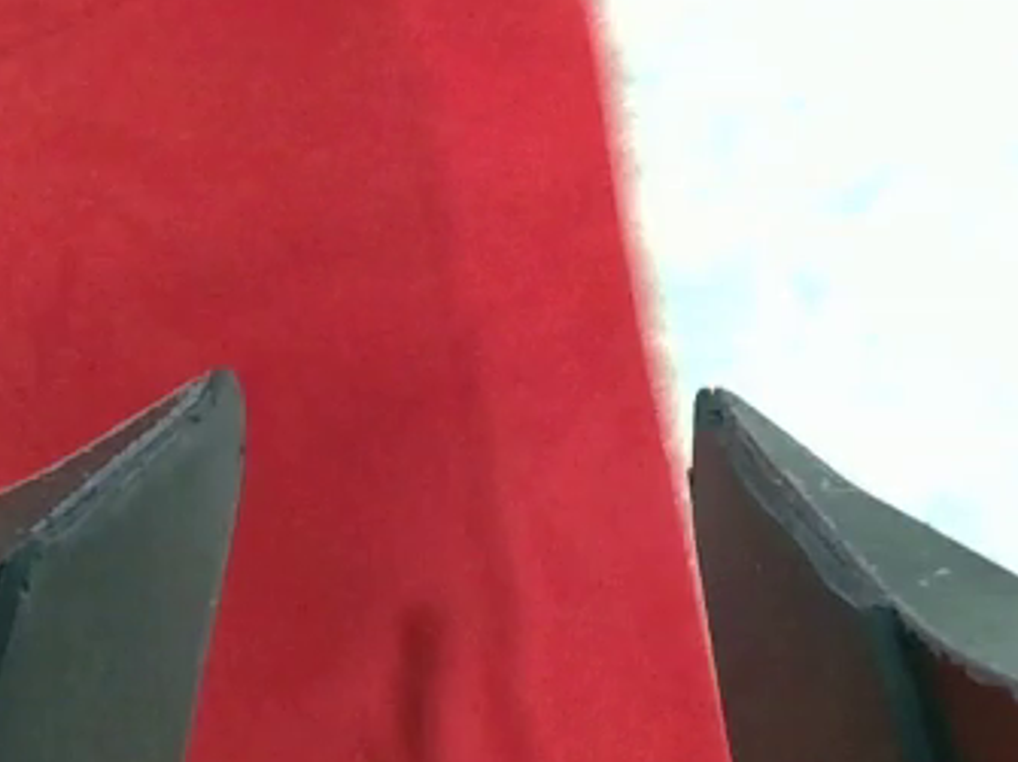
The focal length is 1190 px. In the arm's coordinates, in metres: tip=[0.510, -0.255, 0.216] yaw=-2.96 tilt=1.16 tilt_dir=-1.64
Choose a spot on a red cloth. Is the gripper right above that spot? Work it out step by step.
Red cloth: at (10, 80)
Spot straight below the gripper: (137, 462)
Offset right in the picture: about -0.041 m
Offset up in the picture: about 0.094 m
Picture right, in the arm's axes = (cos(yaw), sin(yaw)) = (cos(-2.96), sin(-2.96)) = (-0.984, -0.181)
Picture up, in the arm's axes = (-sin(yaw), cos(yaw)) = (0.181, -0.984)
Move = offset right * picture right + offset up * picture up = -0.041 * (-0.984, -0.181) + 0.094 * (0.181, -0.984) = (0.057, -0.085) m
Target = tip + move = (0.510, -0.255) + (0.057, -0.085) = (0.567, -0.340) m
Distance to move = sqrt(0.057^2 + (-0.085)^2) = 0.102 m
Lined up (within 0.02 m)? 0.102 >= 0.02, so no
